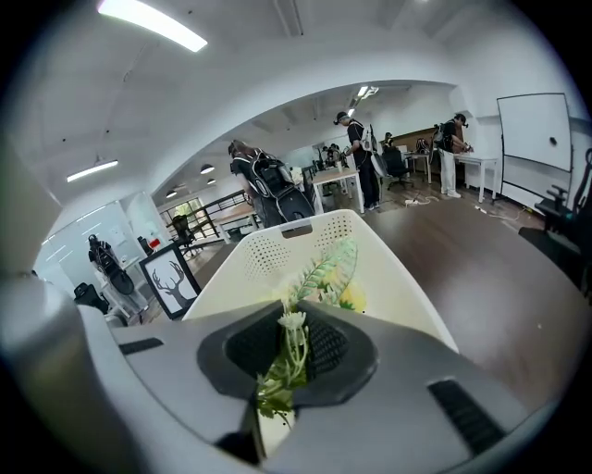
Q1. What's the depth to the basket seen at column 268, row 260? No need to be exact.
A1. approx. 0.35 m

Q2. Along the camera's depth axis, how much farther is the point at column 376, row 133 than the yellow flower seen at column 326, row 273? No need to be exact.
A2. approx. 3.45 m

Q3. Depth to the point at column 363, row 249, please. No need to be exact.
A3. approx. 0.23 m

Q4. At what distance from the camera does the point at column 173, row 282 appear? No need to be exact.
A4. approx. 0.33 m

